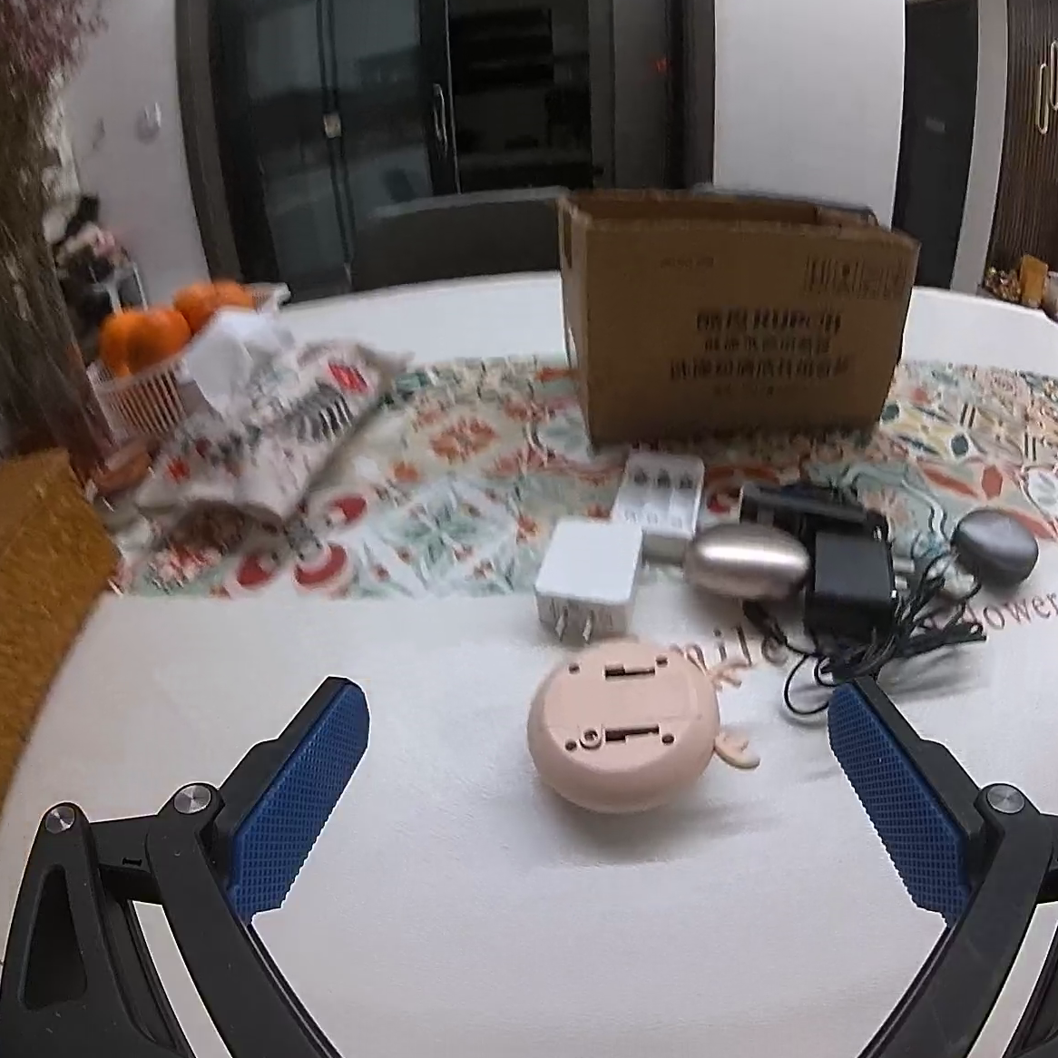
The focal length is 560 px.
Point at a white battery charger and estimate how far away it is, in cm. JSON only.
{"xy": [658, 497], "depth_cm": 32.1}
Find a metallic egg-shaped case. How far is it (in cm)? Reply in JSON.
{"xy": [749, 561], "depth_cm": 25.1}
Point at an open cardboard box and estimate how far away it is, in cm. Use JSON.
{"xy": [741, 315], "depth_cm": 31.8}
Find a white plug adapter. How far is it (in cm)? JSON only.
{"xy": [589, 576], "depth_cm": 25.4}
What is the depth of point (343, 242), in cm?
145.6
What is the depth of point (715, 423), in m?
0.371
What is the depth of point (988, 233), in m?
2.010
